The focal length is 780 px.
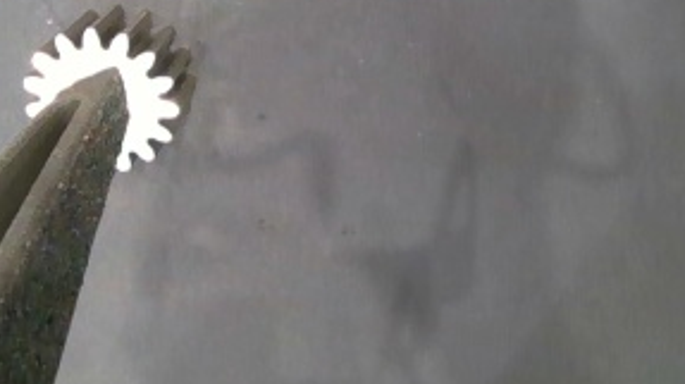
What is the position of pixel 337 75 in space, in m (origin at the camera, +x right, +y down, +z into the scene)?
(-0.002, -0.042, 0.277)

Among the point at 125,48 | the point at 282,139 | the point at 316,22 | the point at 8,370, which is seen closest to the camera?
the point at 8,370

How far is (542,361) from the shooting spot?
335 millimetres

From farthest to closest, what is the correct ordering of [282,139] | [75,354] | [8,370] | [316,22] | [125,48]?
1. [75,354]
2. [282,139]
3. [316,22]
4. [125,48]
5. [8,370]

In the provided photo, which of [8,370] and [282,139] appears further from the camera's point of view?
[282,139]

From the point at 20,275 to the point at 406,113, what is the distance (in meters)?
0.209

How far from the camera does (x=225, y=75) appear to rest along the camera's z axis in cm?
27.8

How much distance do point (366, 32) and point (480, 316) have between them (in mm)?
130

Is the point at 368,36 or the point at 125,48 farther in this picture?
the point at 368,36

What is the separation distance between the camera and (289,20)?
0.268m

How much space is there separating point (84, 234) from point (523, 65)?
197 mm

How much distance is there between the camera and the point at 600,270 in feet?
1.026

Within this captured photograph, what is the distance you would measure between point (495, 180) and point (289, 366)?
12.1 centimetres

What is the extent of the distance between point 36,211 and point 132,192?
0.213 metres

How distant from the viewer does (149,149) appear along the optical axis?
0.848 ft

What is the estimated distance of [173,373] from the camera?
1.122ft

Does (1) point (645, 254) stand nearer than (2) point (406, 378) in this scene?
Yes

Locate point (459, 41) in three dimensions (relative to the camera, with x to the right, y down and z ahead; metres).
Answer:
(0.041, -0.053, 0.270)

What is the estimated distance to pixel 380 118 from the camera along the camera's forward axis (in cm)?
28.4

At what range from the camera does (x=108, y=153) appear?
0.123 meters

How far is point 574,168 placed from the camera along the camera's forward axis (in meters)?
0.292

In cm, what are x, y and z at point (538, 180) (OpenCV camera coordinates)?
(7.4, -0.5, 29.4)

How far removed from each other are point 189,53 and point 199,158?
42mm
